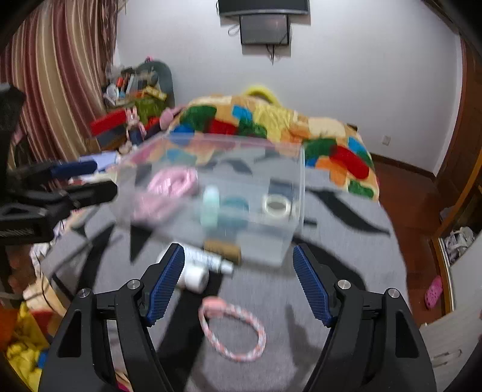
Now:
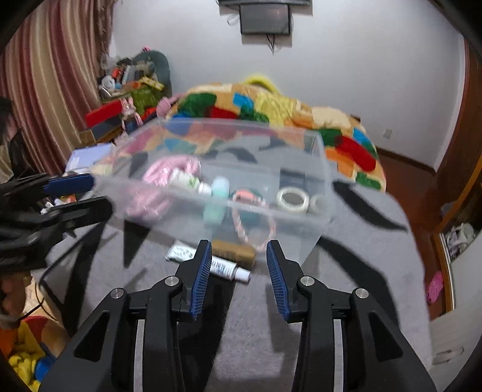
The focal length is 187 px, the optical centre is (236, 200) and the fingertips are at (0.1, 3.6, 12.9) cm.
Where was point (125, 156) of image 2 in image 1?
[130, 166]
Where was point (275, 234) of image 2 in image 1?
[259, 235]
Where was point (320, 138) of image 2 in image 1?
[303, 151]
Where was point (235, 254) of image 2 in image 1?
[223, 252]
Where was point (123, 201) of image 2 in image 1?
[130, 206]
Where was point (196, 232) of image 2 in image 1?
[193, 233]
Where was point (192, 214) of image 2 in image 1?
[190, 218]
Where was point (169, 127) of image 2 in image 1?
[172, 140]
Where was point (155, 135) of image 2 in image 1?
[158, 146]
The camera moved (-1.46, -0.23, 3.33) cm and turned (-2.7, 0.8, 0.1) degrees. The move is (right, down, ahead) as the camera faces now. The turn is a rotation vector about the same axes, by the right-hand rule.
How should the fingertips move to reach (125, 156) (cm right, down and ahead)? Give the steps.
Match in image 1: (130, 166)
Lens distortion: too large to triangulate
Depth ≈ 22.1 cm
Right of the camera ≈ -15.4 cm
Down from the camera ≈ -6.1 cm
From the fingertips = (right, down, depth) - fingertips = (-15.4, -6.1, 22.1) - (0.1, 3.6, 12.9) = (-15.5, -9.7, 9.2) cm
If I closed now, would that point be between the fingertips? no
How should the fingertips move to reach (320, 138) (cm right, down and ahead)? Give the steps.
Match in image 1: (303, 151)
Lens distortion: too large to triangulate
Depth ≈ 21.1 cm
Right of the camera ≈ 10.7 cm
Down from the camera ≈ -7.9 cm
From the fingertips = (right, down, depth) - fingertips = (10.7, -7.9, 21.1) - (0.1, 3.6, 12.9) = (10.6, -11.5, 8.2) cm
If I closed now, would that point be between the fingertips? no
